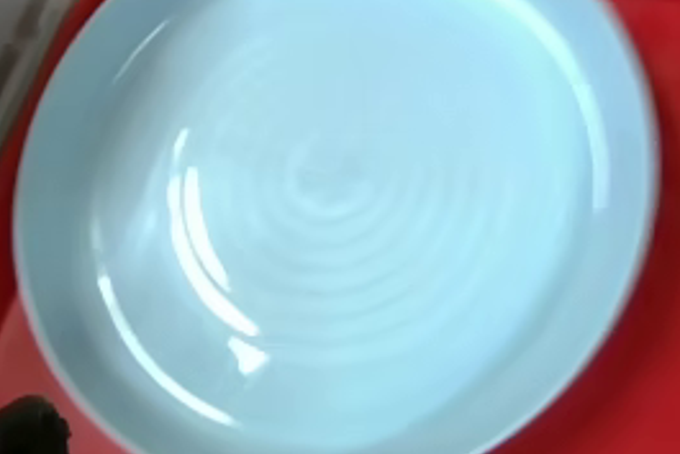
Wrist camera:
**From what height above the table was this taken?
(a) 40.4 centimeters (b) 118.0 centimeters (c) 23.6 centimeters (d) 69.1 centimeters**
c

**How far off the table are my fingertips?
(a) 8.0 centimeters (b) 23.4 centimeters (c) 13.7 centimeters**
c

